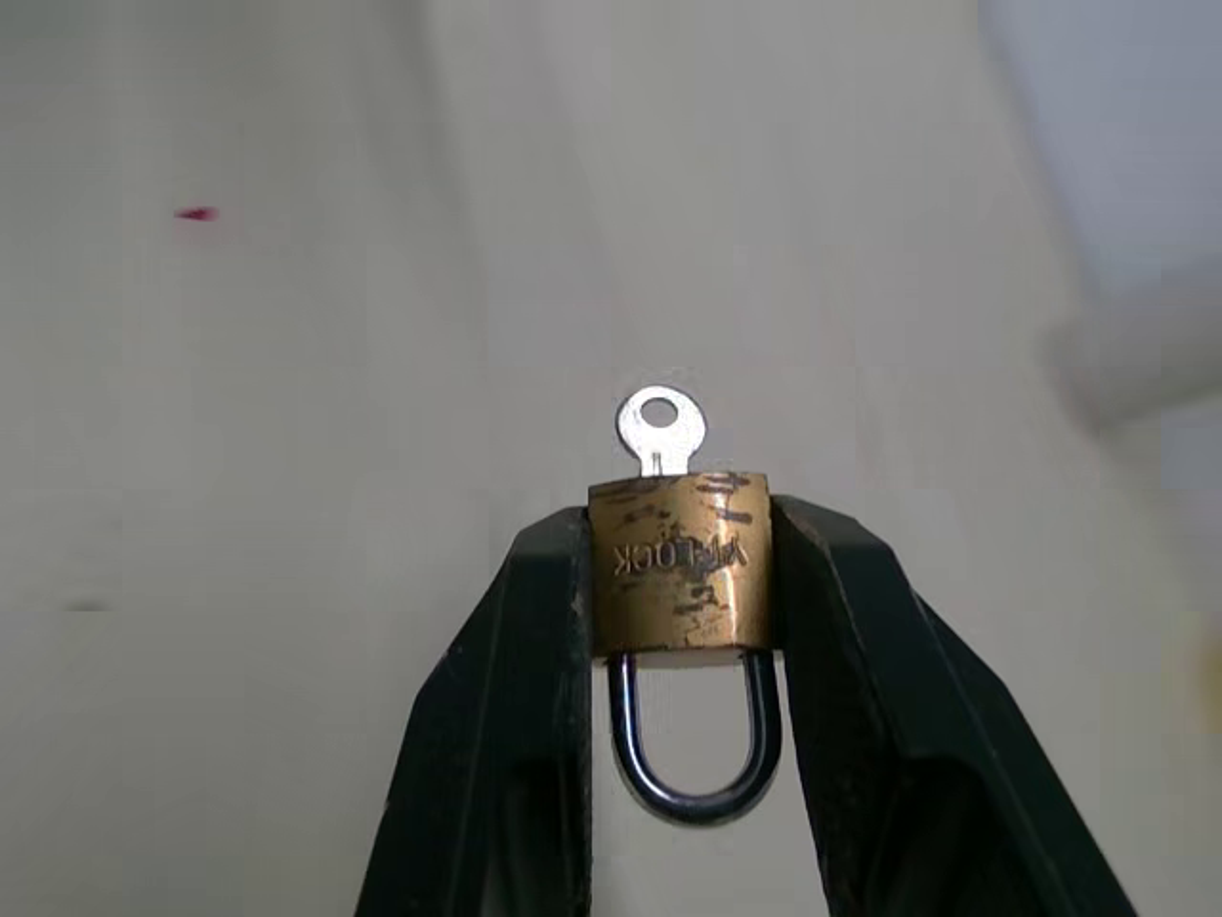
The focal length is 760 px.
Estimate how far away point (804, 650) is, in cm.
8.0
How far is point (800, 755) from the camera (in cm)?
8.1
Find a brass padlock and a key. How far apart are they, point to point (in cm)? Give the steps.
Brass padlock: at (680, 566), depth ≈ 8.7 cm
Key: at (655, 430), depth ≈ 10.3 cm
Difference in the image plane ≈ 1.6 cm
Depth difference = 10.3 - 8.7 = 1.6 cm
Total distance = √(difference in the image plane² + depth difference²) = √(1.6² + 1.6²) = 2.3 cm
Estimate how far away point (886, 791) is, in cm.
6.1
